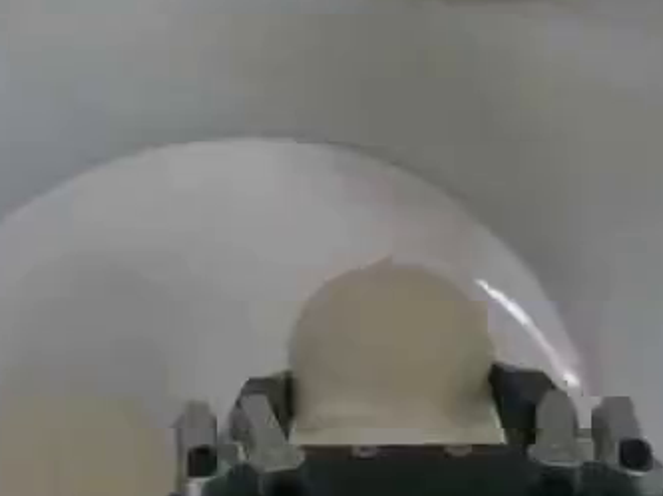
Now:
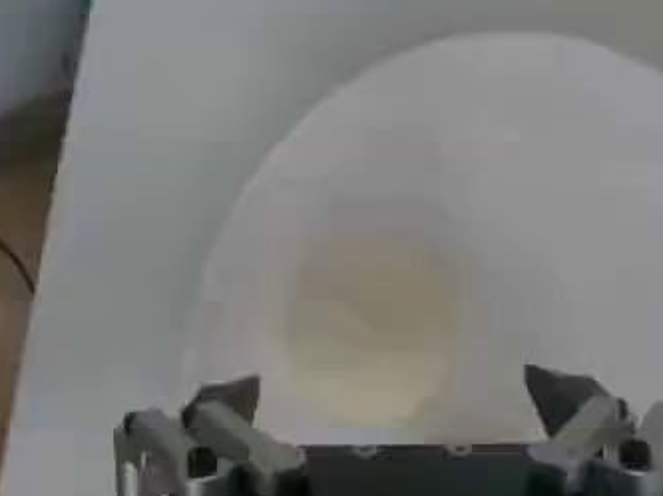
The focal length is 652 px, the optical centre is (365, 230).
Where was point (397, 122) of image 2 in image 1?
[82, 250]
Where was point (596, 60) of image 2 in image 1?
[319, 163]
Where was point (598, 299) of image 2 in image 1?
hidden
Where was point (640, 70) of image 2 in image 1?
[372, 170]
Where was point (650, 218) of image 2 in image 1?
hidden
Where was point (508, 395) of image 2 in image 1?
out of view
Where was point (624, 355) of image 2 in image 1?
hidden
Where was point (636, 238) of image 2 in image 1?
hidden
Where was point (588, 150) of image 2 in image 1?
[326, 260]
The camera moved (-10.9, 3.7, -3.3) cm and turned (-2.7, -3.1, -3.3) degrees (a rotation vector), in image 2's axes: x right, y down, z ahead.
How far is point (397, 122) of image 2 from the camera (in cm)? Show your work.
Same point in image 1: (82, 250)
Lens distortion: small
Without the rotation = (82, 250) rotated by (2.7, 3.1, 3.3) degrees = (123, 204)
Parallax in x = 123 − 397 = -274 px
Pixels from centre = 123 − 365 = -242 px
Depth = (focal length × move right − pixels from centre × move ahead) / parallax = (652 × (-10.9) − (-242) × (-3.3)) / (-274) = (-7106.8 − 798.6) / (-274) = -7905.4 / (-274) = 28.9 cm
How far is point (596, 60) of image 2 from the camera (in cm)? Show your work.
Same point in image 1: (319, 163)
Lens distortion: small
Without the rotation = (319, 163) rotated by (2.7, 3.1, 3.3) degrees = (359, 130)
Parallax in x = 359 − 596 = -237 px
Pixels from centre = 359 − 365 = -6 px
Depth = (focal length × move right − pixels from centre × move ahead) / parallax = (652 × (-10.9) − (-6) × (-3.3)) / (-237) = (-7106.8 − 19.8) / (-237) = -7126.6 / (-237) = 30.1 cm
